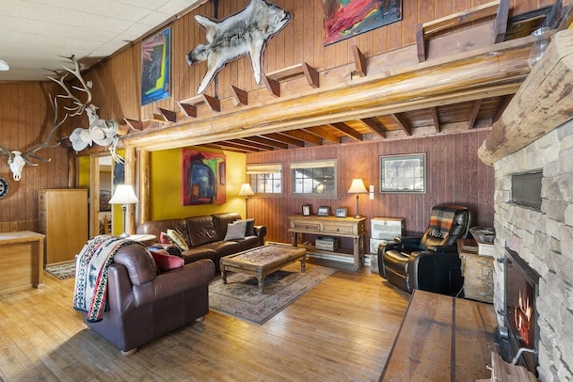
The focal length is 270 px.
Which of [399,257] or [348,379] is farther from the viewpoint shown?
[399,257]

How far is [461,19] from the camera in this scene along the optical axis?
1835 mm

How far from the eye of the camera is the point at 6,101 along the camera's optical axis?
16.0ft

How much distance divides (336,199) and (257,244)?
179 cm

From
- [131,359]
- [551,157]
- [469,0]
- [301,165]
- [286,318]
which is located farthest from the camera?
[301,165]

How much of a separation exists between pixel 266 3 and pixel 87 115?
13.3 ft

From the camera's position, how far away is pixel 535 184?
136 centimetres

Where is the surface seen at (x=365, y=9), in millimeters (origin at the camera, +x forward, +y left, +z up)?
(2368, -688, 1573)

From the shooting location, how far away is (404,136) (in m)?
4.67

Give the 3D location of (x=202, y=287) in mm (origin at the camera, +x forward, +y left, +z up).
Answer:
(2858, 869, -1003)

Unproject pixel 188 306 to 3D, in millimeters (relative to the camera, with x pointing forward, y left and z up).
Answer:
(2739, 973, -1148)

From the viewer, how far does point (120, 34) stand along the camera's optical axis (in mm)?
4035

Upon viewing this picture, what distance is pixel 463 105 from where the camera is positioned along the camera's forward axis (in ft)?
10.7

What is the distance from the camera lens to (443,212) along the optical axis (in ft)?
13.0

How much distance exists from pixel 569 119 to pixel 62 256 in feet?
22.6

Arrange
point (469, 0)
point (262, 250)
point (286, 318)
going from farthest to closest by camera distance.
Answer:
point (262, 250)
point (286, 318)
point (469, 0)

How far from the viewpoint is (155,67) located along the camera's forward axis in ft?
13.5

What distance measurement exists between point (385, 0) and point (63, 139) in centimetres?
628

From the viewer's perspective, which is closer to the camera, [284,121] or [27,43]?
[284,121]

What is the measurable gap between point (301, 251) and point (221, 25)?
10.8ft

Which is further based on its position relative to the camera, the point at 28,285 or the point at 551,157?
the point at 28,285

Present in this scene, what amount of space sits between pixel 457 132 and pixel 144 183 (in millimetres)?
5157

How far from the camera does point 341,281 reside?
4.08 metres
